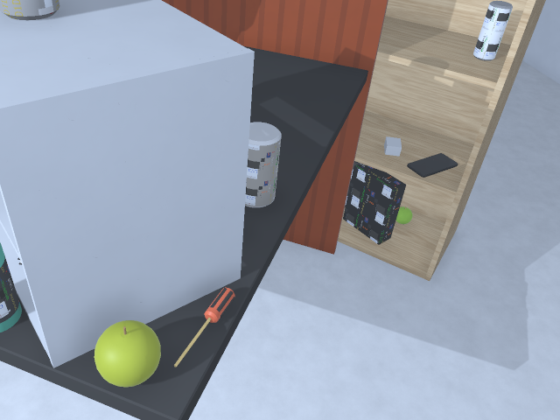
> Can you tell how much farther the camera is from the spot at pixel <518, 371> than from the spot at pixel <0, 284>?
Approximately 83.2 cm.
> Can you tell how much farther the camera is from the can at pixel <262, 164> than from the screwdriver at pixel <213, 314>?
Approximately 15.0 cm.
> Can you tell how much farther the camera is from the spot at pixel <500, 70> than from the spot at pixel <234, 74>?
Approximately 79.8 cm.
